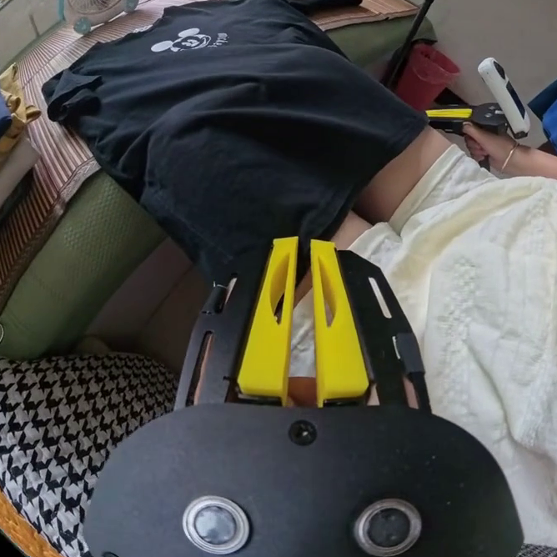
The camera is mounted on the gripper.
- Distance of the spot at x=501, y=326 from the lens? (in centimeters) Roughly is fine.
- 13 centimeters.
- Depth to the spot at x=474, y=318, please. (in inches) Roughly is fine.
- 6 inches.
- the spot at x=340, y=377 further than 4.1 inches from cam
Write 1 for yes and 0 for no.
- 0
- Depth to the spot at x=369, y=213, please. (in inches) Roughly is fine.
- 13 inches.
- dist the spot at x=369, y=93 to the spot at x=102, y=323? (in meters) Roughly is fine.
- 0.77 meters.
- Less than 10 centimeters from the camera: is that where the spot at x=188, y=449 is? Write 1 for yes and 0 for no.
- 1
